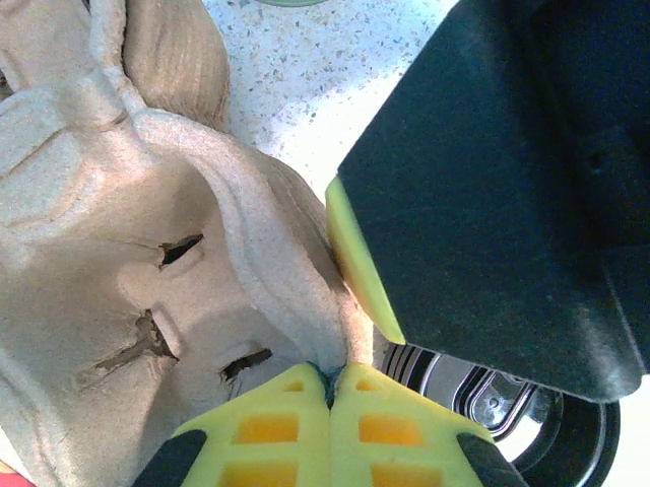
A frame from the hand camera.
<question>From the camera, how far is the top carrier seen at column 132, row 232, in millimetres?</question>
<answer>The range from the camera to the top carrier seen at column 132, row 232 is 118 mm.</answer>
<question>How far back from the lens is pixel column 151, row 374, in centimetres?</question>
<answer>In camera coordinates, pixel column 151, row 374 has a depth of 12.7 cm.</answer>
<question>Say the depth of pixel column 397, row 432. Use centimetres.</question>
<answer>Measured from the camera, pixel column 397, row 432 is 6.8 cm away.</answer>
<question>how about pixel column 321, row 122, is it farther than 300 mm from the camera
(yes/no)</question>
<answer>No.</answer>
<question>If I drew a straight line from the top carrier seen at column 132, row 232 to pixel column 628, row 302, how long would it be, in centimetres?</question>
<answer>Pixel column 628, row 302 lies at a distance from the top carrier seen at column 132, row 232 of about 11.9 cm.</answer>
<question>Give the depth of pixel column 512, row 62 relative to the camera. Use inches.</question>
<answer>Pixel column 512, row 62 has a depth from the camera of 2.0 in.</answer>
